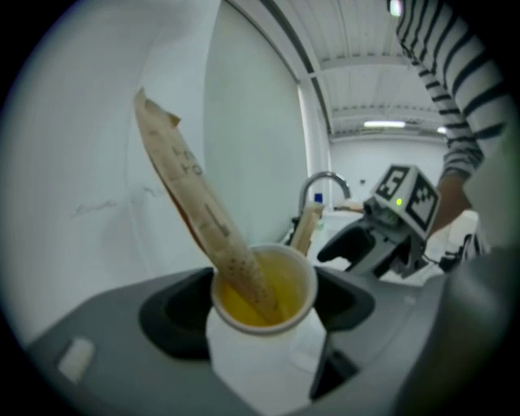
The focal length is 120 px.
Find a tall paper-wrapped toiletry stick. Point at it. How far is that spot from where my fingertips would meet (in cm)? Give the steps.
Where the fingertips would meet: pixel (269, 263), depth ~ 11.0 cm
Tall paper-wrapped toiletry stick: pixel (212, 227), depth ~ 7.2 cm
Forward = object depth - fingertip depth = 7.2 - 11.0 = -3.8 cm
Right of the fingertips ~ -3.8 cm
Down from the fingertips ~ -4.1 cm
Distance = sqrt(forward**2 + right**2 + down**2) = sqrt((-3.8)**2 + (-3.8)**2 + (-4.1)**2) = 6.8 cm
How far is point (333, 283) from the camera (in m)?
0.071
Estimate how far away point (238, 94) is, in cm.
39.0
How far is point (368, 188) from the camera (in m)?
3.029
